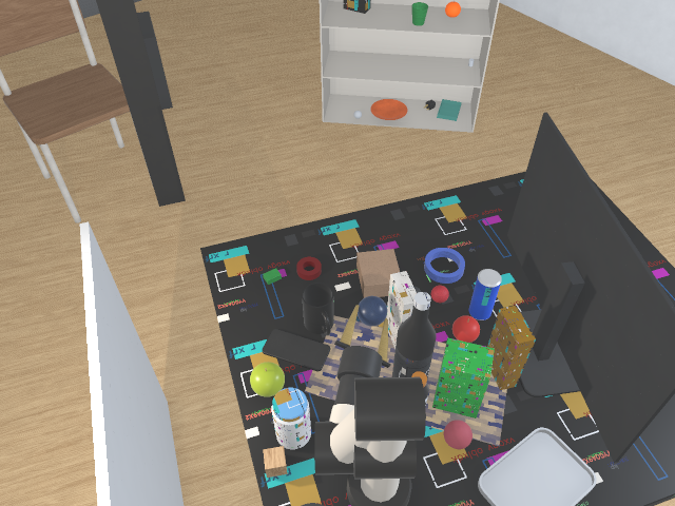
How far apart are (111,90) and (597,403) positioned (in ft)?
7.380

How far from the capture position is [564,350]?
1264 millimetres

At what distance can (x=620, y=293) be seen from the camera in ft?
3.380

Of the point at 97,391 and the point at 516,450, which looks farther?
the point at 516,450

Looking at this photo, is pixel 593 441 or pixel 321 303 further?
pixel 321 303

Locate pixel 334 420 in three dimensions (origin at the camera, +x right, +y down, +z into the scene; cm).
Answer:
(-0.5, 31.0, 111.4)

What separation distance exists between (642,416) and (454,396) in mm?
349

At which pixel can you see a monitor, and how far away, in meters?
(590, 298), 1.135 meters

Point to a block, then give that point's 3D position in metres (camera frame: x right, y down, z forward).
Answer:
[274,462], at (-0.121, 0.403, 1.157)

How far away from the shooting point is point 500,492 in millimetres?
1154

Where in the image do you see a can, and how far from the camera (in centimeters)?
(484, 294), 135.4 centimeters

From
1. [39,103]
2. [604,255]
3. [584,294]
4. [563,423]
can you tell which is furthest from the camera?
[39,103]

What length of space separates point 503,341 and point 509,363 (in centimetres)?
4.6

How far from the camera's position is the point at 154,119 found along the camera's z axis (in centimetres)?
241.3

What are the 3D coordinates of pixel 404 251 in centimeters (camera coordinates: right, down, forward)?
(17.6, -0.4, 157.9)

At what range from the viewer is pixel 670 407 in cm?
127.6

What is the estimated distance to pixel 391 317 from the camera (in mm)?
1345

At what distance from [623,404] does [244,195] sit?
203.6 cm

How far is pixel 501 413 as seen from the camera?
1.267 m

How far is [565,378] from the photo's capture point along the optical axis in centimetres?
131.1
